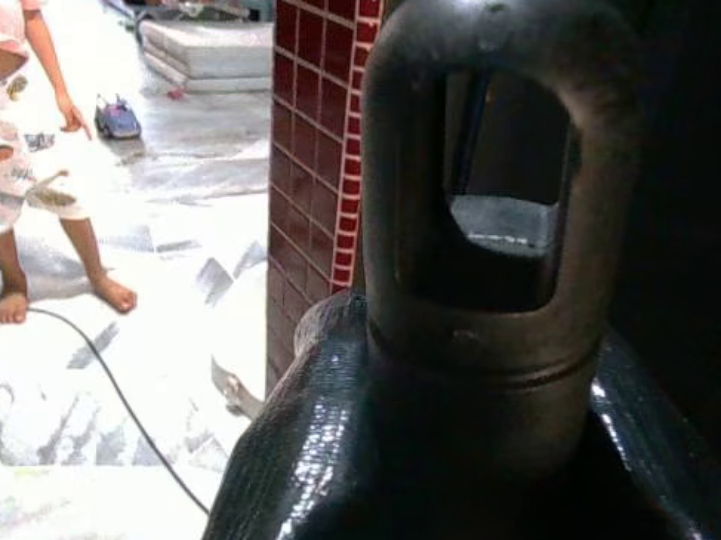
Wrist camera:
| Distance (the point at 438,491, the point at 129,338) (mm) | 1343 |
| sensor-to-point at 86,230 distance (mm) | 1338 |
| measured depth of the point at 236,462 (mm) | 62 |
